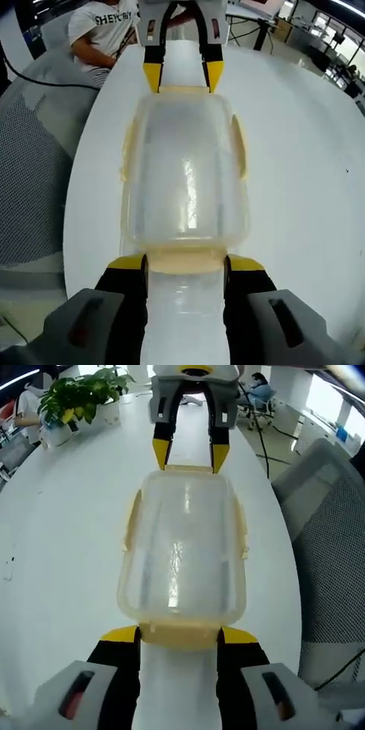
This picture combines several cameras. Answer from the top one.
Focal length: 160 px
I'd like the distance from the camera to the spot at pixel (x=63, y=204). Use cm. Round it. 22
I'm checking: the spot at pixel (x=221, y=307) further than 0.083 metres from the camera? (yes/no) Yes
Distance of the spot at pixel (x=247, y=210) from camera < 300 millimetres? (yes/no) Yes
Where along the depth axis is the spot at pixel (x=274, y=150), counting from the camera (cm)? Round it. 24
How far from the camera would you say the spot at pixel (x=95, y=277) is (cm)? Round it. 17
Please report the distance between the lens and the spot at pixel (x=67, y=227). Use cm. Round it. 19
